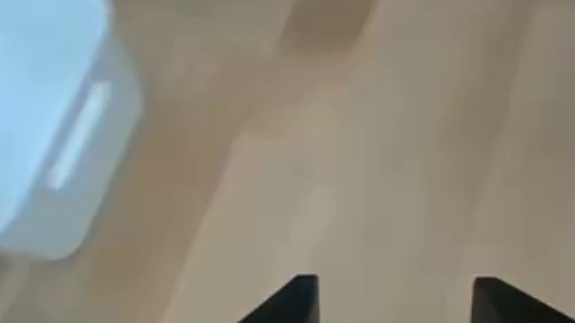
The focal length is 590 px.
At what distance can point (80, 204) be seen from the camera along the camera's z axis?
12.23 inches

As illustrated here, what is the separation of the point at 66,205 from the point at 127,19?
14.0 centimetres

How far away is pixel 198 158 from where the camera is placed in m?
0.343

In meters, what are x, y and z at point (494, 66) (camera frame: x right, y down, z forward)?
(0.122, -0.056, 0.343)

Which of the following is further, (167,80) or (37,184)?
(167,80)

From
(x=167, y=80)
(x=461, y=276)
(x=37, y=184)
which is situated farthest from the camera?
(x=167, y=80)

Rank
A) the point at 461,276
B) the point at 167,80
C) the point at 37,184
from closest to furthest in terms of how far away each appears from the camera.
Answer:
the point at 37,184, the point at 461,276, the point at 167,80

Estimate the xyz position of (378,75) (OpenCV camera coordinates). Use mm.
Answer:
(54, -51, 350)

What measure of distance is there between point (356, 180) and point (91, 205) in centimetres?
14.6

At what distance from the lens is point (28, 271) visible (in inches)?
12.98

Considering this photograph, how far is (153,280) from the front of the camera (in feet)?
1.049

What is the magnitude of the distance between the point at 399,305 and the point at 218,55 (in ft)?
0.603

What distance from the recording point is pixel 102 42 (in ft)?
0.932

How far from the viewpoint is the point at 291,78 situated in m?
0.355

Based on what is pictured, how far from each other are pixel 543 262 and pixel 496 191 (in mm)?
45

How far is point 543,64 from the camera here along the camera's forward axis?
34.0 centimetres

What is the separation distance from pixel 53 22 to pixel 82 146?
0.087 m

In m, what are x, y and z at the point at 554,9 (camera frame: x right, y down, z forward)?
(0.162, -0.092, 0.352)

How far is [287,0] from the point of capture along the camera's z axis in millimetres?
374

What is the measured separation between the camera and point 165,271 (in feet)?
1.052

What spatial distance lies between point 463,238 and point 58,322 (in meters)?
0.222

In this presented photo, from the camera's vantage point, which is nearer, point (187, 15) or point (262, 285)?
point (262, 285)

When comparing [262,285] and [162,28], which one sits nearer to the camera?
[262,285]
